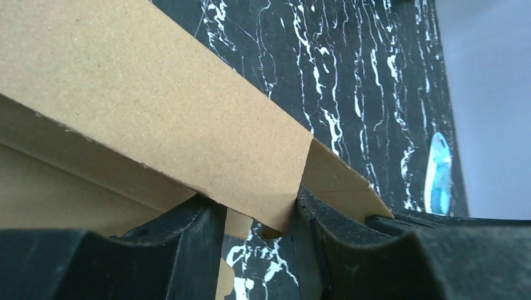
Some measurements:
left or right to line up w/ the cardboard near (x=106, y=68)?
Left, no doubt.
